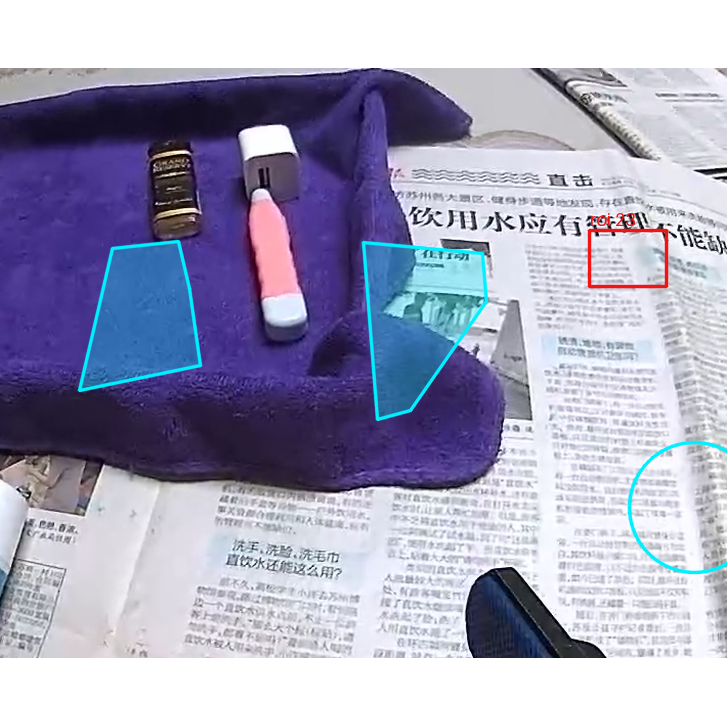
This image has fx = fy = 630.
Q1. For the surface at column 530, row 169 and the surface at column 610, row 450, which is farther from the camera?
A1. The surface at column 530, row 169.

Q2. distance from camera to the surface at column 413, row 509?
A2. 0.198 m.

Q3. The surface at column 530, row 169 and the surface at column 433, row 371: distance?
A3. 0.173 m.

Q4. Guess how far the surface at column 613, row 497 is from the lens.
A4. 0.202 m.

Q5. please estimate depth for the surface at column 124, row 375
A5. 0.182 m.

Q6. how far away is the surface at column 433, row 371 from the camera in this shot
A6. 0.199 m.

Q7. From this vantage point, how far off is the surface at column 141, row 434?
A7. 0.190 m.

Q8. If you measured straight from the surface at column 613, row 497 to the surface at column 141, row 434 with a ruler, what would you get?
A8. 0.159 m.

